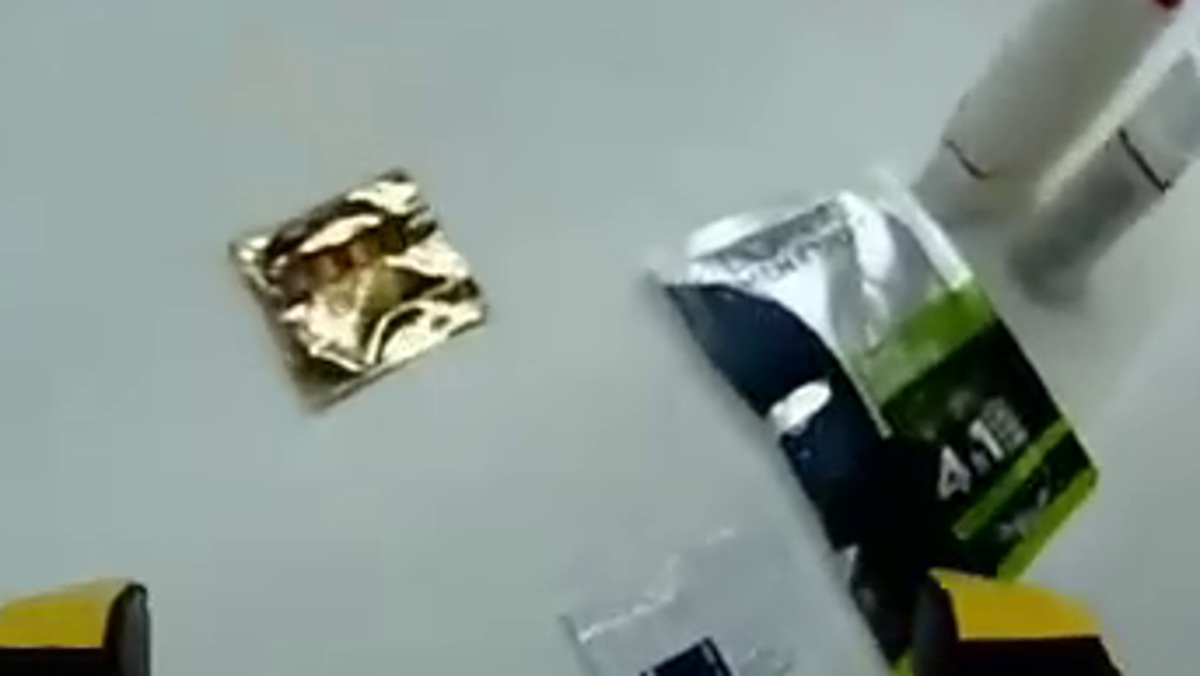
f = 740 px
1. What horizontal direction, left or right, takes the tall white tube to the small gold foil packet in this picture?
left
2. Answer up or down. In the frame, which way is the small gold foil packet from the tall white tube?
down
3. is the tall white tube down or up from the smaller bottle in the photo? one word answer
up
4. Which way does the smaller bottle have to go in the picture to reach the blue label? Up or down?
down
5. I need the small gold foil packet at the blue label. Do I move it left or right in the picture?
right
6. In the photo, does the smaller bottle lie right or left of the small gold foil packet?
right
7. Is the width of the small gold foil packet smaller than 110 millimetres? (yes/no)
yes
